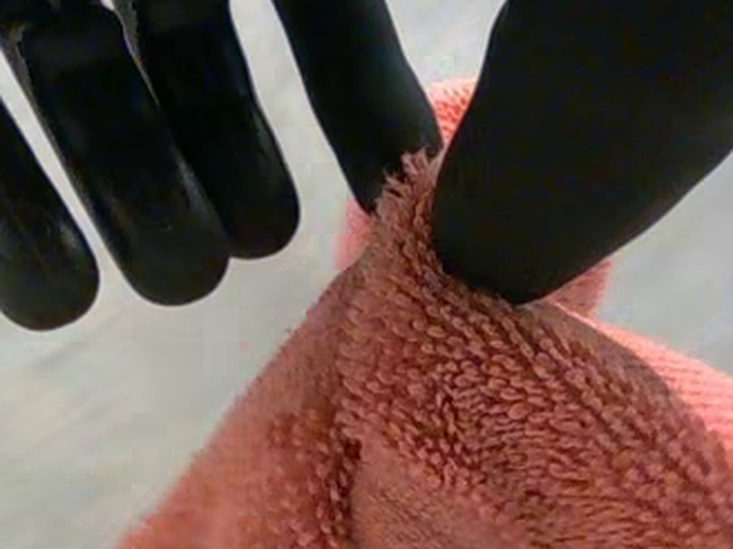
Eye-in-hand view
viewer distance to the spot at pixel (260, 277)	60.0 cm
line length the spot at pixel (88, 467) to the spot at pixel (260, 277)	17.3 cm
depth reading for the spot at pixel (468, 10)	76.9 cm
the spot at pixel (150, 400) distance to camera	53.9 cm
the spot at pixel (492, 7) → the spot at pixel (150, 400) length	46.1 cm
the spot at pixel (249, 353) z distance from camera	57.6 cm
